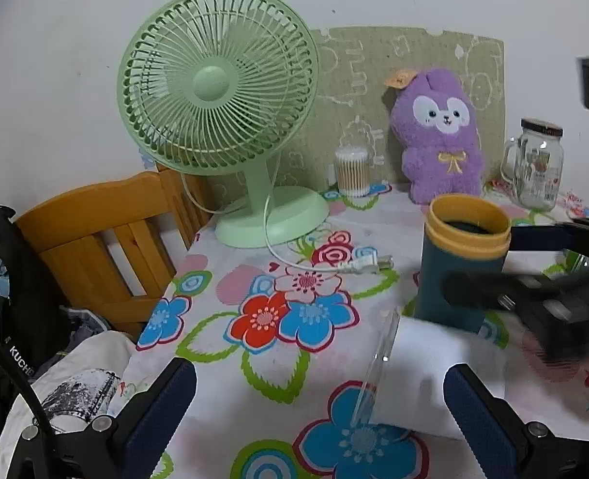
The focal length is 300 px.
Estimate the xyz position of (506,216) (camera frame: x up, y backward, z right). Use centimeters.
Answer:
(1.9, -15.5, 13.4)

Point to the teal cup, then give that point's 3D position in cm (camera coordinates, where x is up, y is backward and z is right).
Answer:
[463,260], at (-1.0, -15.0, 9.6)

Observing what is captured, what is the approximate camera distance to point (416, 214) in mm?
397

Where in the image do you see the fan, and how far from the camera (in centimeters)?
(223, 98), 26.1 centimeters

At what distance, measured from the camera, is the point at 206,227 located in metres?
0.476

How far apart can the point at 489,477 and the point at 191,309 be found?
30.2 cm

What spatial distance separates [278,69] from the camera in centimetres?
26.1

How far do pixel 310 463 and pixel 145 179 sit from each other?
1.664 feet

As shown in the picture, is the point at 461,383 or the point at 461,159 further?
the point at 461,159

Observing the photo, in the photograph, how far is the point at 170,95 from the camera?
0.255 m

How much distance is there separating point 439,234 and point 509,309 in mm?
72

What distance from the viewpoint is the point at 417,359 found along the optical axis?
0.433 ft

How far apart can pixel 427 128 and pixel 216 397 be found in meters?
0.419

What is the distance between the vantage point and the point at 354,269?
0.301m

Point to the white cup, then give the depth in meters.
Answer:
(417, 379), 0.127 meters

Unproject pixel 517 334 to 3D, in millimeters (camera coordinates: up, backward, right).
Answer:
(-75, -191, 189)

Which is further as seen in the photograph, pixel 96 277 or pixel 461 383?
pixel 96 277

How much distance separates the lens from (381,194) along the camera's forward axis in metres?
0.471

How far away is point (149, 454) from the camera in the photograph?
0.063 metres
